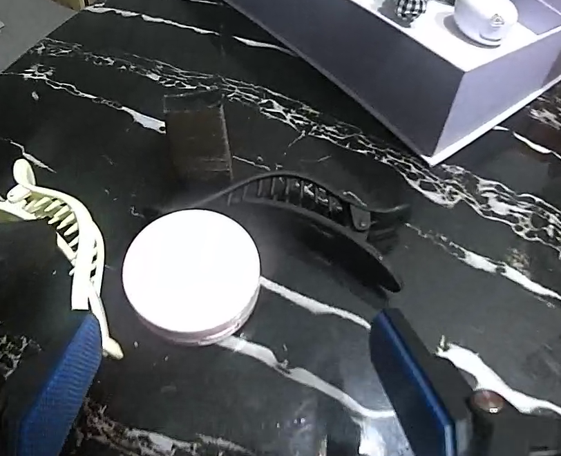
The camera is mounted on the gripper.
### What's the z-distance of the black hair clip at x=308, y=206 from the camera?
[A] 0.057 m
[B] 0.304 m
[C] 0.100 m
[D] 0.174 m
D

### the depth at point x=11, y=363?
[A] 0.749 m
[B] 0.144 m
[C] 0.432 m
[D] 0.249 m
B

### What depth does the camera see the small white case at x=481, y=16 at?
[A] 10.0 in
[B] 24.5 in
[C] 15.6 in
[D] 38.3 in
A

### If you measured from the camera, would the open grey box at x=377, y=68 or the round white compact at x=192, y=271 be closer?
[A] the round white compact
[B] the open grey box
A

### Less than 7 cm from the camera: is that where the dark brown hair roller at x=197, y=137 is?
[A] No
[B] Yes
A

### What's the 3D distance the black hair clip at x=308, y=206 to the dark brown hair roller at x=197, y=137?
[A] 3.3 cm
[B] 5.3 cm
B

